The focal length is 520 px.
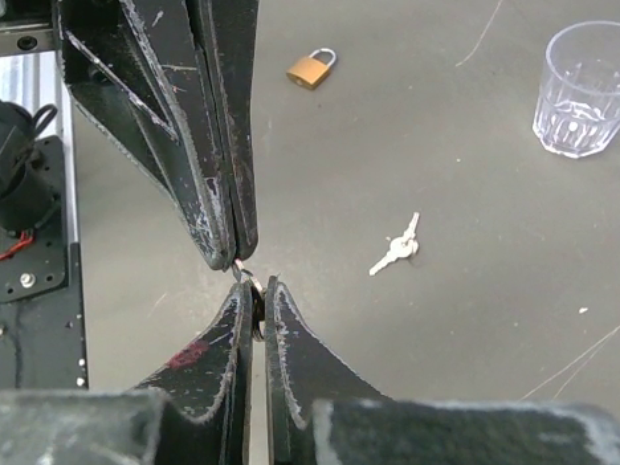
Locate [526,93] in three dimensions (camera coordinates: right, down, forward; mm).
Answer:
(216, -139, 528)

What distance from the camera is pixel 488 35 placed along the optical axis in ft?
1.887

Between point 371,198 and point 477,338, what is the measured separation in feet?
0.511

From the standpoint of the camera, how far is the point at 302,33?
0.616 meters

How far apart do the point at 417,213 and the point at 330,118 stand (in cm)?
14.5

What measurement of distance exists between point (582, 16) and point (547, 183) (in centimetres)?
22.8

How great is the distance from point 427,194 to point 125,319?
0.298 metres

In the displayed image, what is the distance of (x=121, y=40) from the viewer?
0.147m

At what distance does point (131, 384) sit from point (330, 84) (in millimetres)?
366

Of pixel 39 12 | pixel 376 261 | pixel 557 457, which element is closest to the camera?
pixel 557 457

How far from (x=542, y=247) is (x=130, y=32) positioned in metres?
0.394

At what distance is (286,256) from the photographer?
471 mm

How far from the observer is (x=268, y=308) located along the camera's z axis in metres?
0.124

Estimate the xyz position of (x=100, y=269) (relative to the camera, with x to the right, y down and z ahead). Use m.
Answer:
(-0.203, 0.036, 0.489)

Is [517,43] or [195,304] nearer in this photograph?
[195,304]

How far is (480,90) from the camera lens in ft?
1.761

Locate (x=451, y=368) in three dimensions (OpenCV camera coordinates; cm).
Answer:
(10.7, 10.4, 40.5)

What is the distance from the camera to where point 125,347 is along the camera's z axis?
1.462 feet

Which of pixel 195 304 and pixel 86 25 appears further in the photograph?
pixel 195 304

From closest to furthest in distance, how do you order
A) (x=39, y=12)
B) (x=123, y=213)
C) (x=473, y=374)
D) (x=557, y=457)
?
(x=557, y=457) < (x=39, y=12) < (x=473, y=374) < (x=123, y=213)

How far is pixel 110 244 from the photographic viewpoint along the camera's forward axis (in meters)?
0.501

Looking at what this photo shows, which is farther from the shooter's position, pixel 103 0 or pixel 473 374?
pixel 473 374

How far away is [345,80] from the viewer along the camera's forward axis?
22.41 inches
